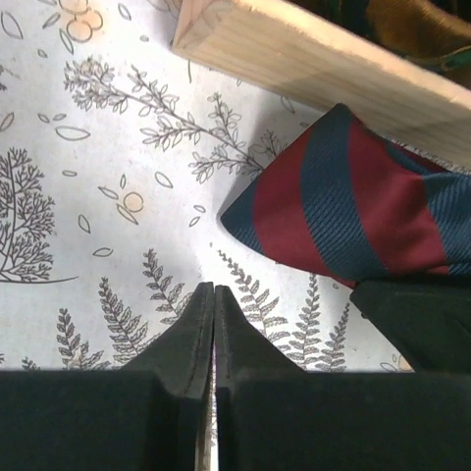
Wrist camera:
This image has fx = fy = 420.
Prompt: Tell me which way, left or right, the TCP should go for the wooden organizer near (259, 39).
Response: Right.

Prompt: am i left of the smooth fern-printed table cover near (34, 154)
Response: No.

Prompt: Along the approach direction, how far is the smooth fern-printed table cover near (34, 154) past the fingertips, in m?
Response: About 0.03m.

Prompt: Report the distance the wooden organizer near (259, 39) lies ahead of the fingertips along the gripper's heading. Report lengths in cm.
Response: About 5cm.

